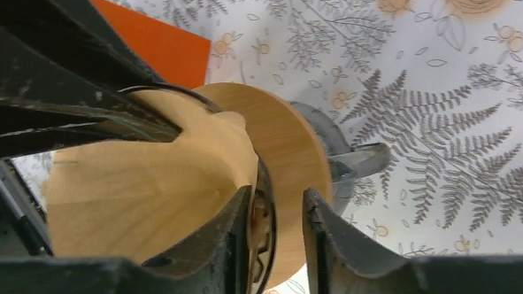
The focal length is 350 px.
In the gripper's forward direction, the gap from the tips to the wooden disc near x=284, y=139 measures four centimetres.
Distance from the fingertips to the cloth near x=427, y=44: eighteen centimetres.
